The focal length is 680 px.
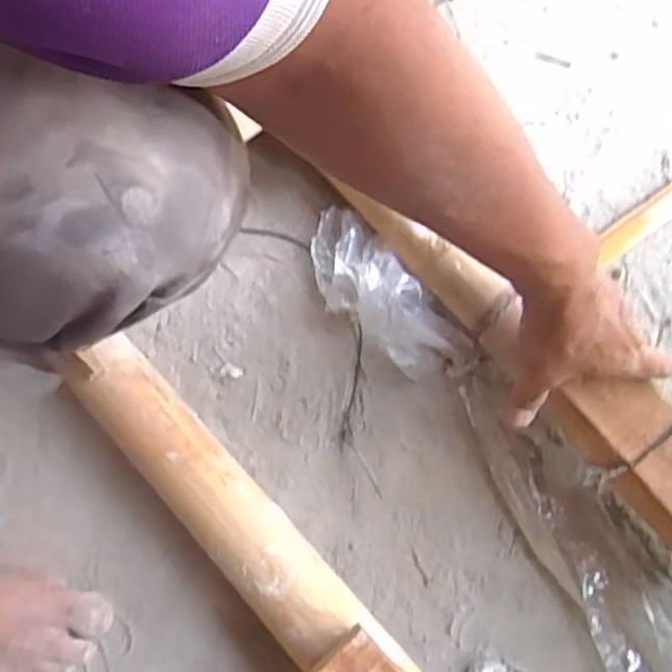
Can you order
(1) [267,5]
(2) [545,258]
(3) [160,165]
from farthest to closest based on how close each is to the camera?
(2) [545,258]
(3) [160,165]
(1) [267,5]

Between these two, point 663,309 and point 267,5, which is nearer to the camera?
point 267,5

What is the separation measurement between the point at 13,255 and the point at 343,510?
37.8 cm

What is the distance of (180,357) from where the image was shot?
60.6 cm

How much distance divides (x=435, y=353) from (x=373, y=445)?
0.097 m

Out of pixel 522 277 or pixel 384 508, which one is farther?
pixel 384 508

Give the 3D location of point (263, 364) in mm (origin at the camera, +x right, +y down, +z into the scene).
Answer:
(-64, 25, 600)

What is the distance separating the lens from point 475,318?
1.845 ft

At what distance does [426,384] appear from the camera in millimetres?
596

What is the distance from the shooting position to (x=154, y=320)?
606mm

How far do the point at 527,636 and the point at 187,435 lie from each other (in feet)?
1.040

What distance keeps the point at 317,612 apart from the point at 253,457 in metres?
0.139

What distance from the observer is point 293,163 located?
0.626 meters

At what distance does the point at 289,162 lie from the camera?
62.7 centimetres

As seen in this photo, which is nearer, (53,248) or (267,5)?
(267,5)

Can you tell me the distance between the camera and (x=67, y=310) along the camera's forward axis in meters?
0.286

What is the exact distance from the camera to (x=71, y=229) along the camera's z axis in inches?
10.38

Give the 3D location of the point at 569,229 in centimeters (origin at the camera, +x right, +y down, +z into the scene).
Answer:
(12.1, -5.6, 35.2)

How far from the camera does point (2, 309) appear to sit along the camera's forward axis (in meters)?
0.284

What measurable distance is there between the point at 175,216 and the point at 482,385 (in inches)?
15.24

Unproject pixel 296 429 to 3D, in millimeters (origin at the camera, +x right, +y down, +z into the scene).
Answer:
(-34, 81, 592)

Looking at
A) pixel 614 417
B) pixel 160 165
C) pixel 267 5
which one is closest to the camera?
pixel 267 5

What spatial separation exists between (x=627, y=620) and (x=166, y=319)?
1.507 ft
